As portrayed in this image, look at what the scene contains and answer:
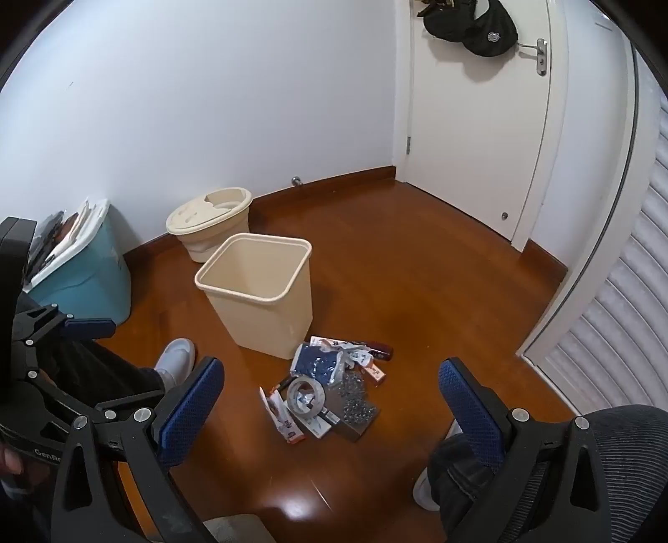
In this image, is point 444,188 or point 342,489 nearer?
point 342,489

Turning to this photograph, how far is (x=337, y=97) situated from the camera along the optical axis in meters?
1.049

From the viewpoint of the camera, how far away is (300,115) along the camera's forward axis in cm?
103.9

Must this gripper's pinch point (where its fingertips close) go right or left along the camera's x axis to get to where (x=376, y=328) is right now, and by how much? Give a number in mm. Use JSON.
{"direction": "right", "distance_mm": 126}

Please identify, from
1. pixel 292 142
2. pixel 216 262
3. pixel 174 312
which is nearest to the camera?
pixel 216 262

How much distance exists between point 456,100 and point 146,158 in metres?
1.415

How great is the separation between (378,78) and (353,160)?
1.701ft

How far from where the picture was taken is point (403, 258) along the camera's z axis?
3.158 ft

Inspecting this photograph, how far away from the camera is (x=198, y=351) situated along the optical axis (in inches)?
26.38

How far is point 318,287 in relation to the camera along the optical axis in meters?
0.859

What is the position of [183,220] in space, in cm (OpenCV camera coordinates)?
(-57.5, -24.6, 85.9)

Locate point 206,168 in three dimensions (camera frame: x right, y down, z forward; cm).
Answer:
(-56.2, -52.0, 98.1)

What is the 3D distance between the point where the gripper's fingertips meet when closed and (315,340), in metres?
0.546

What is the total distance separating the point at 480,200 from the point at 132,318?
1.610 meters

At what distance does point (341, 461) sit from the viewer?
0.462 metres

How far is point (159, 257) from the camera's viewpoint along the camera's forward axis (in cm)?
100.6

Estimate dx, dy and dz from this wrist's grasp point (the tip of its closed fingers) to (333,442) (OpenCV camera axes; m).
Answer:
(0.002, 0.314, 0.367)

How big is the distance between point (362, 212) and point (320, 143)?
0.428 metres

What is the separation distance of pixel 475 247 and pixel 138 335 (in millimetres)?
1367

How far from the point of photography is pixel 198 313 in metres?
0.774

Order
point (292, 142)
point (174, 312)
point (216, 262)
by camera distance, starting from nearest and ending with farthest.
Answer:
point (216, 262)
point (174, 312)
point (292, 142)

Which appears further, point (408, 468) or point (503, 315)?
point (503, 315)

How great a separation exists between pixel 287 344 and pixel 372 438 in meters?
0.297

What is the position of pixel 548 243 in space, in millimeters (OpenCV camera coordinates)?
(937, -179, 822)

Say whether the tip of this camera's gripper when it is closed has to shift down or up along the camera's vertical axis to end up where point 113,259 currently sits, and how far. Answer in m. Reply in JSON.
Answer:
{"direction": "up", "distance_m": 0.129}

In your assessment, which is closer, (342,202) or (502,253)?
(502,253)

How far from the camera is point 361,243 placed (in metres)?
1.039
